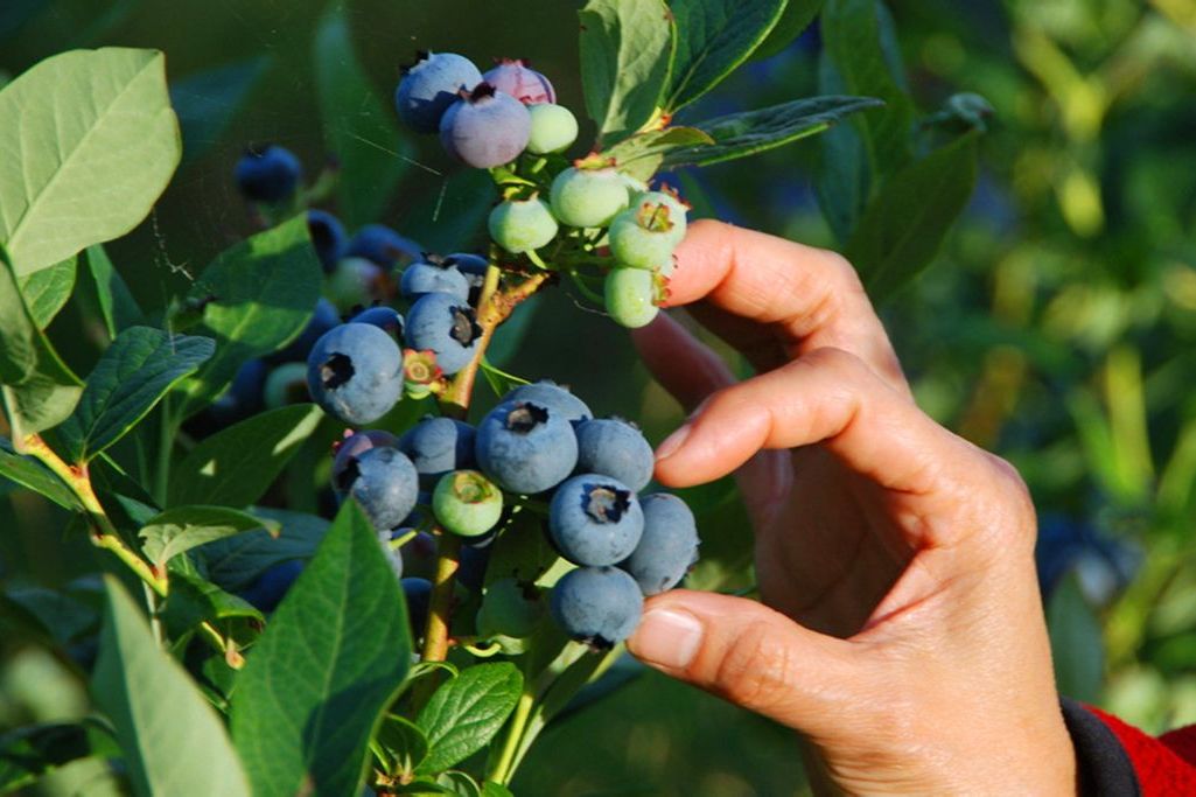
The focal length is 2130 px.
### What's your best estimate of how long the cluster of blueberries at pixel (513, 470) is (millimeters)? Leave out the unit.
60

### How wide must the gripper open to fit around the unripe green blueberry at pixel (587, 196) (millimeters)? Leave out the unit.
12

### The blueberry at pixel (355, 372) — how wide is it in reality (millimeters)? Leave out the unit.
16

